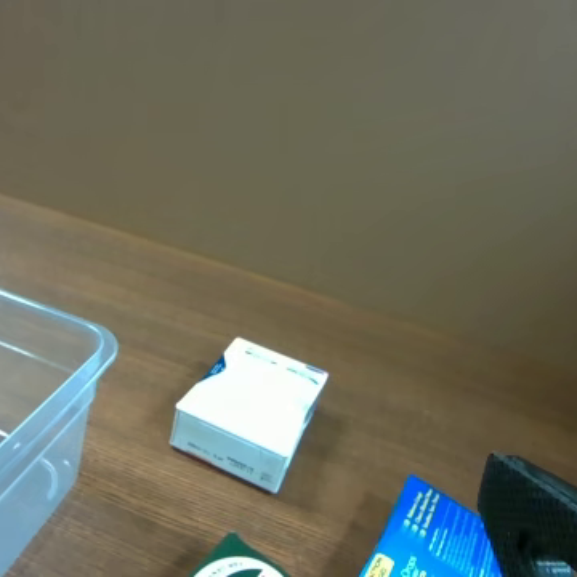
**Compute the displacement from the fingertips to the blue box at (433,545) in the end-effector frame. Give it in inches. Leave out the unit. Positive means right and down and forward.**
(4.1, 7.0, 5.1)

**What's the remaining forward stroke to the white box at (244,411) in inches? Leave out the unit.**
8.2

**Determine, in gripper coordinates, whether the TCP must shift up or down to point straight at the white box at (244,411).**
down

